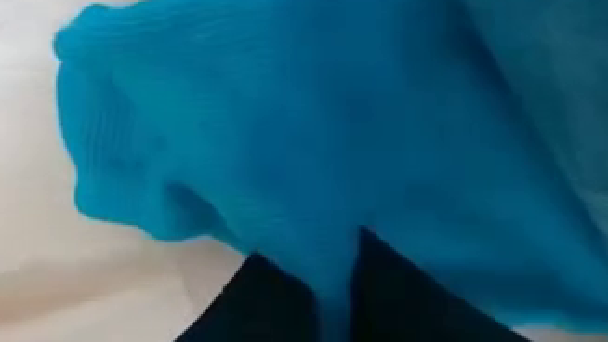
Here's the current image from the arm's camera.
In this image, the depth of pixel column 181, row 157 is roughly 10 cm.
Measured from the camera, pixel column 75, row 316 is 12 cm away.
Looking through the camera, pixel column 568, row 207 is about 11 cm away.
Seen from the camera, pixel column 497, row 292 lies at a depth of 11 cm.
